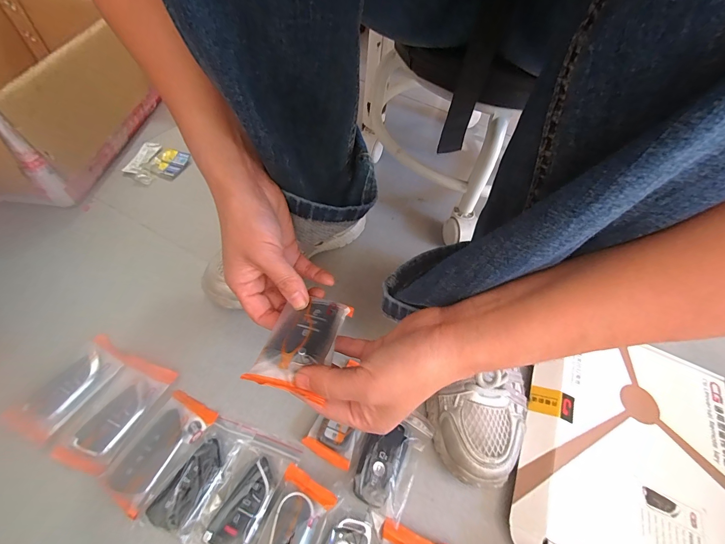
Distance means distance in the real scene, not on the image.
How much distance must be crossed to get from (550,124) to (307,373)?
0.649 ft

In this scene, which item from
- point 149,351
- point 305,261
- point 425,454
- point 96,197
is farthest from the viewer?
point 96,197

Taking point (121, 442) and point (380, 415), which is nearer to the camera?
point (380, 415)

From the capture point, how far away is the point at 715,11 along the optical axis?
10.0cm

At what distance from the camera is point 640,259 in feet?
0.56

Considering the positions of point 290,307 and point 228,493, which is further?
point 228,493

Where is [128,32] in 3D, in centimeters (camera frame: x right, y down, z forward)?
(-16.1, -16.4, 22.2)

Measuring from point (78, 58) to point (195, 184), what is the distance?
0.21 metres

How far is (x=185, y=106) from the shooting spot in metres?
0.23

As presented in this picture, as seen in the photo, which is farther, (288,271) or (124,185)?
(124,185)

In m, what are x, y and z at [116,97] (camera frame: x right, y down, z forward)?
(-0.383, -0.272, 0.504)

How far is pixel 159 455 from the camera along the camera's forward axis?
30.2 centimetres

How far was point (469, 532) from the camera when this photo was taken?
0.30m

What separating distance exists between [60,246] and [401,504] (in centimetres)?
53.3

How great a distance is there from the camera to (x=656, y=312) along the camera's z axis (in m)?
0.16

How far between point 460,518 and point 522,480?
7.0cm

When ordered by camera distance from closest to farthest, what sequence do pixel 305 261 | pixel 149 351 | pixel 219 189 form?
pixel 219 189 < pixel 305 261 < pixel 149 351

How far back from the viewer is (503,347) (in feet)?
0.59

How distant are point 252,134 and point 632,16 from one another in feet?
0.65

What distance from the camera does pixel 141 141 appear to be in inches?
22.48

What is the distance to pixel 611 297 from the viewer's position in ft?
0.55

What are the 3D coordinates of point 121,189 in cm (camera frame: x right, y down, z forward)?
(-37.4, -12.8, 50.3)

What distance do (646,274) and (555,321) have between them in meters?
0.05
